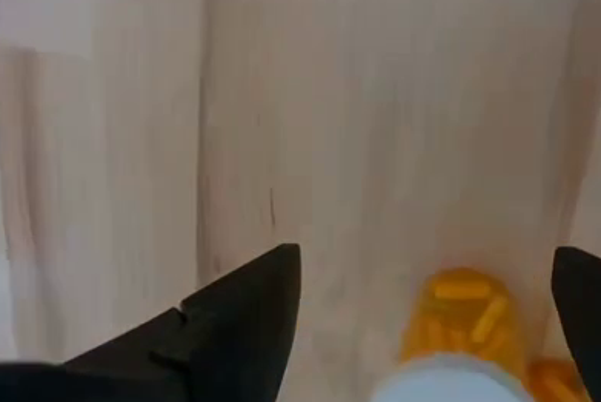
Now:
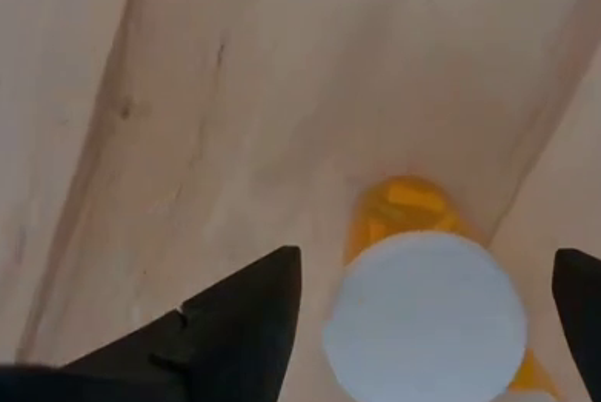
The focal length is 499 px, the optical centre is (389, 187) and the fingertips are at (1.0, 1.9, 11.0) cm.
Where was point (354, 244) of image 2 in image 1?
[411, 342]
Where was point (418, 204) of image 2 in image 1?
[461, 294]
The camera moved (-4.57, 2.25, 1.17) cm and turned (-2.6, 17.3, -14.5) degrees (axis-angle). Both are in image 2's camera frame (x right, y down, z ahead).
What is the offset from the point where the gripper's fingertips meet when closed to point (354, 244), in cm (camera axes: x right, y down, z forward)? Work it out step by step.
Same point in image 1: (411, 342)
Lens distortion: small
Without the rotation = (411, 342) rotated by (2.6, -17.3, 14.5) degrees = (221, 305)
Shift in x = 221 - 354 = -133 px
Pixels from centre = 221 - 389 = -168 px
Depth = (focal length * move right - pixels from centre * move ahead) / shift = (499 * (-4.57) - (-168) * 1.17) / (-133) = (-2280.43 - (-196.56)) / (-133) = -2083.87 / (-133) = 15.7 cm
Right of the camera = (x - centre x) * depth / focal length = (354 - 389) * 15.7 / 499 = -1.1 cm
Down from the camera = (y - centre y) * depth / focal length = (244 - 187) * 15.7 / 499 = 1.8 cm
From the fingertips = (right, down, depth) - fingertips = (-1.1, 1.8, 15.7) - (1.0, 1.9, 11.0) = (-2.1, -0.1, 4.7) cm
Between the fingers? no
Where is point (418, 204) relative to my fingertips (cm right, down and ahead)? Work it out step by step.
Same point in image 1: (461, 294)
Lens distortion: small
Without the rotation = (461, 294) rotated by (2.6, -17.3, 14.5) degrees = (284, 267)
Shift in x = 284 - 418 = -134 px
Pixels from centre = 284 - 389 = -105 px
Depth = (focal length * move right - pixels from centre * move ahead) / shift = (499 * (-4.57) - (-105) * 1.17) / (-134) = (-2280.43 - (-122.85)) / (-134) = -2157.58 / (-134) = 16.1 cm
Right of the camera = (x - centre x) * depth / focal length = (418 - 389) * 16.1 / 499 = 0.9 cm
Down from the camera = (y - centre y) * depth / focal length = (204 - 187) * 16.1 / 499 = 0.5 cm
From the fingertips = (right, down, depth) - fingertips = (0.9, 0.5, 16.1) - (1.0, 1.9, 11.0) = (-0.1, -1.4, 5.1) cm
Between the fingers? no
